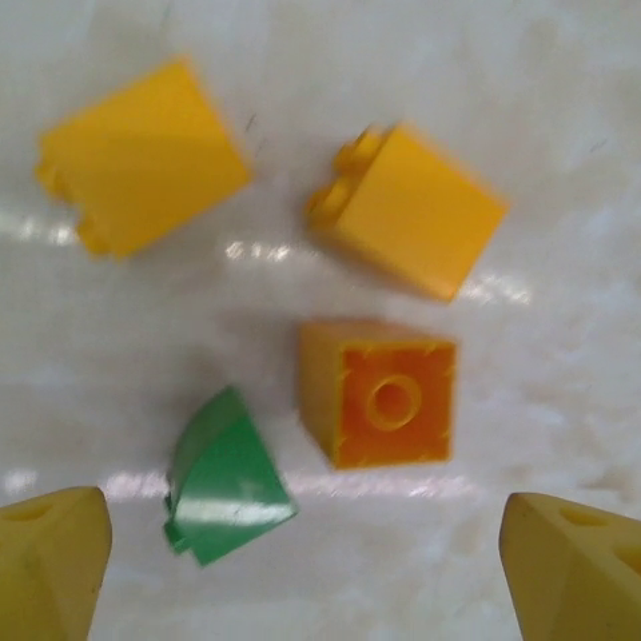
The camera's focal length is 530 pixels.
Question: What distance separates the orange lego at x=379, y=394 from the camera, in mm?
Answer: 136 mm

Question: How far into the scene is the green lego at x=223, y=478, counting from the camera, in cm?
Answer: 13.8 cm

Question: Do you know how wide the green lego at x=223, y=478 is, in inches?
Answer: 1.2 in

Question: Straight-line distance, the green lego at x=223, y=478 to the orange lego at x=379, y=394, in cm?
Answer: 4.6 cm

